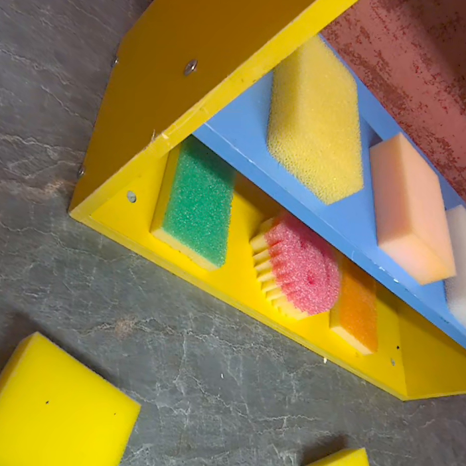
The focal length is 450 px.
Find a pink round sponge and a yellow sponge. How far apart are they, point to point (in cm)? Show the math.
Pink round sponge: pixel (298, 269), depth ≈ 43.9 cm
Yellow sponge: pixel (46, 439), depth ≈ 25.3 cm
Offset in the image plane ≈ 20.3 cm
Depth offset = 43.9 − 25.3 = 18.6 cm
Straight-line distance = √(offset in the image plane² + depth offset²) = √(20.3² + 18.6²) = 27.5 cm
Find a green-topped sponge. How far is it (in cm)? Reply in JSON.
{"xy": [196, 195], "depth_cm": 39.9}
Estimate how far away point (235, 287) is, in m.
0.431
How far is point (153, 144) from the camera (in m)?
0.269
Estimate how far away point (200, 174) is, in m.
0.411
